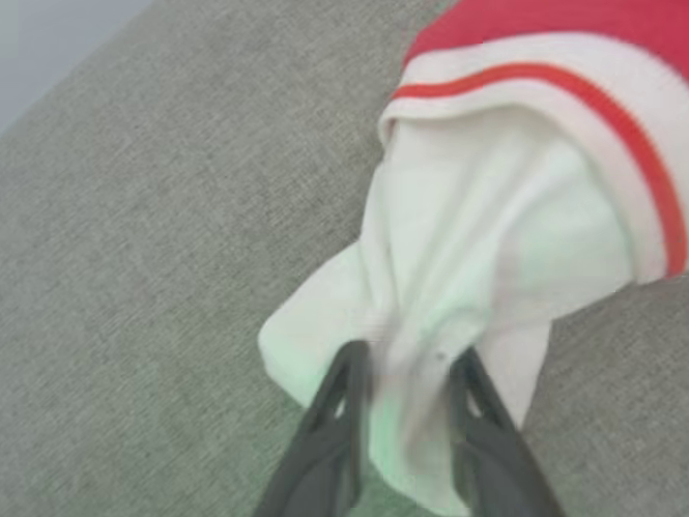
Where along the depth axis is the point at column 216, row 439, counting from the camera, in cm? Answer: 16.7 cm or so.
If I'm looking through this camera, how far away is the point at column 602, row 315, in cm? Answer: The point at column 602, row 315 sits about 13.3 cm away.
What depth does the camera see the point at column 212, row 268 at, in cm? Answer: The camera is 19.1 cm from the point at column 212, row 268.
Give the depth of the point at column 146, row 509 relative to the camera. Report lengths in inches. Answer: Roughly 6.7 in.
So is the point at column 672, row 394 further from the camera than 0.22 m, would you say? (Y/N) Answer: N.
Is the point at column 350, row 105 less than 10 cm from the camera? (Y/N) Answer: N.
